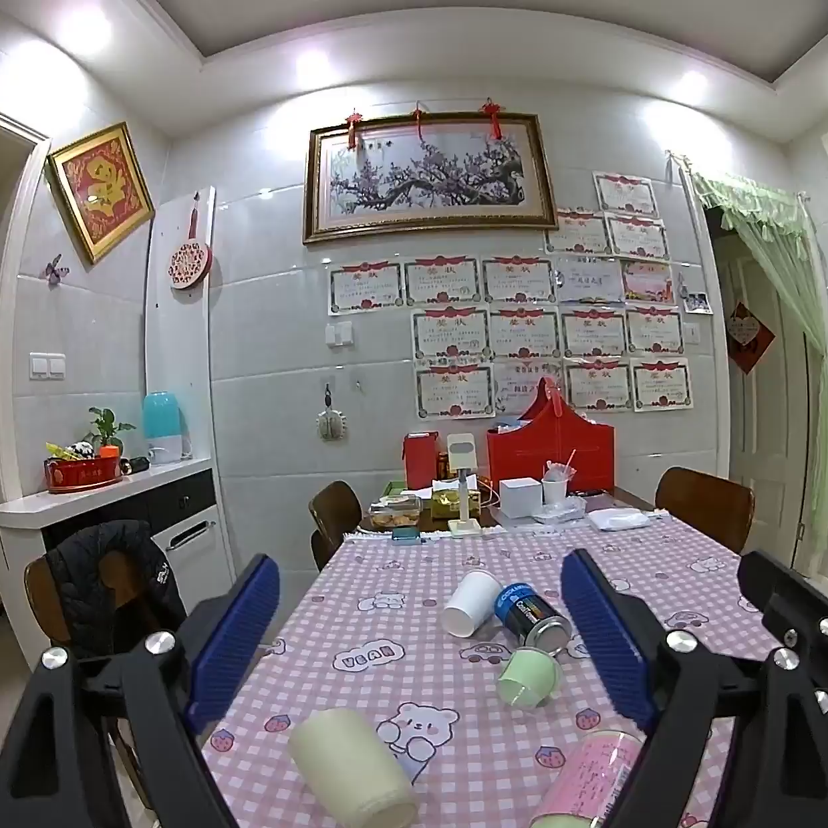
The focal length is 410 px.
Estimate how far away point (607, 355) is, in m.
1.406
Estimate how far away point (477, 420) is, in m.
1.467
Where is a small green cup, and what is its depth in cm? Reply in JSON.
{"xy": [528, 679], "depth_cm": 36.2}
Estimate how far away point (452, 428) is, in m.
1.476
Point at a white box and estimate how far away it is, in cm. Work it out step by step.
Pixel: (520, 496)
Edge pixels: (500, 499), (542, 496)
Size in the image = √((542 − 500)² + (499 − 496)²) = 42 px
Physical size ≈ 11.4 cm
Distance = focal length × physical size ÷ size in the image = 410 × 11.4 ÷ 42 = 111.3 cm
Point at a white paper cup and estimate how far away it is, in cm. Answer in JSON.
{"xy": [468, 607], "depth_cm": 52.2}
